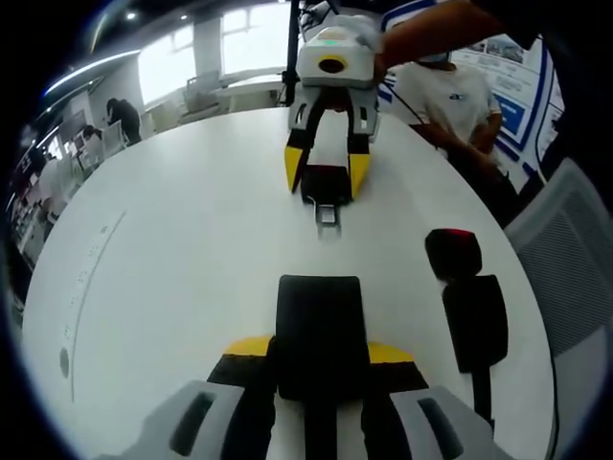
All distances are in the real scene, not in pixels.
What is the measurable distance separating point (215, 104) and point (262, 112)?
78.02 inches

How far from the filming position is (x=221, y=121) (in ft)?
1.488

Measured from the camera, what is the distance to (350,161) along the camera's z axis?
203 mm

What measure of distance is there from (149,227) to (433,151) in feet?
1.686

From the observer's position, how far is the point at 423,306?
0.141 metres

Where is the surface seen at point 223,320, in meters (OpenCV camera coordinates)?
(-0.067, 0.057, 0.131)

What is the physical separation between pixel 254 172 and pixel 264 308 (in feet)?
0.616

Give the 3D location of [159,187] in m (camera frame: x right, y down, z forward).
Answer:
(-0.247, -0.088, 0.245)

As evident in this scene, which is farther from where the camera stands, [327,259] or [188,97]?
[188,97]

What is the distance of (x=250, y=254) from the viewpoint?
0.169m

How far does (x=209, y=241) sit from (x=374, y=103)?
0.227 m

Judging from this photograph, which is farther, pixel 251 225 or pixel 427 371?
pixel 251 225

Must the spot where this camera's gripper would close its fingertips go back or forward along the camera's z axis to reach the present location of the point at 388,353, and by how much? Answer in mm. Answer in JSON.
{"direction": "back", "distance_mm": 29}

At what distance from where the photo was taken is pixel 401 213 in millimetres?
210

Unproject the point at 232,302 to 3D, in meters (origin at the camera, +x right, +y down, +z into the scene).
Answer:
(-0.063, 0.045, 0.140)

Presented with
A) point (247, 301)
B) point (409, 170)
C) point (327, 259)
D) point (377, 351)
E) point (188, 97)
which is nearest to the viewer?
point (377, 351)

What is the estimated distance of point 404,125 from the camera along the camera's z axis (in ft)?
1.515

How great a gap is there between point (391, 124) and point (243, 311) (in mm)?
544

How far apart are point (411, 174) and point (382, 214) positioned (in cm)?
11.8

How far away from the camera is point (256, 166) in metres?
0.266

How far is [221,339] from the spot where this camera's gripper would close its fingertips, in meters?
0.070

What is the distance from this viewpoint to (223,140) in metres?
0.347

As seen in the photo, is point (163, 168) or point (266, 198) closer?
point (266, 198)

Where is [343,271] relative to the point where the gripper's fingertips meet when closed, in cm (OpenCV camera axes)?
(2.0, -3.5, 4.6)

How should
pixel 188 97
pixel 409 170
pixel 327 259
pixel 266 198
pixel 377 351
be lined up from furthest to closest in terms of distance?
1. pixel 188 97
2. pixel 409 170
3. pixel 266 198
4. pixel 327 259
5. pixel 377 351

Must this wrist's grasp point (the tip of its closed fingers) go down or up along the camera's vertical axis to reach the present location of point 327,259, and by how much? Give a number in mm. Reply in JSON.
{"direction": "up", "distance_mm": 45}

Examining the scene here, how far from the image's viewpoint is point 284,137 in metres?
0.341
